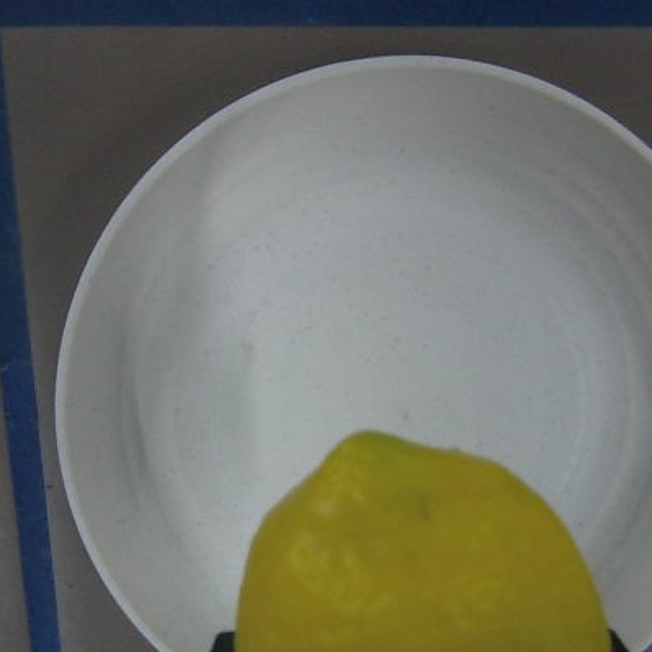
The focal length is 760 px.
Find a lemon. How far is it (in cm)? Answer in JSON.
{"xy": [422, 633], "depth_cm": 10.4}
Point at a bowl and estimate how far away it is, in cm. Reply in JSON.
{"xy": [422, 249], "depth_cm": 22.8}
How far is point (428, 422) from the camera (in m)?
0.238
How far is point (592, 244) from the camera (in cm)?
22.6
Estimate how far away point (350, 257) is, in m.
0.227
